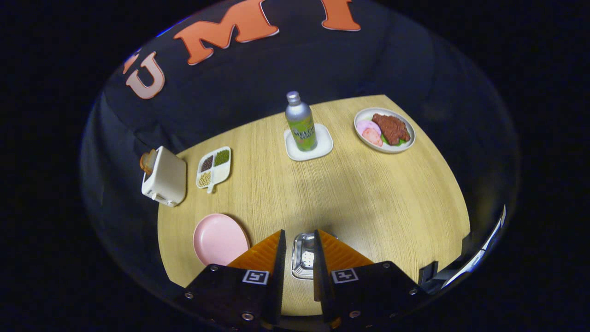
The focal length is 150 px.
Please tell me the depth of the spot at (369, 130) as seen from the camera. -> ~394 mm
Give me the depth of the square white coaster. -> ~424 mm
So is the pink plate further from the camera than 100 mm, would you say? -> yes
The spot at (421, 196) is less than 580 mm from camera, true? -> yes
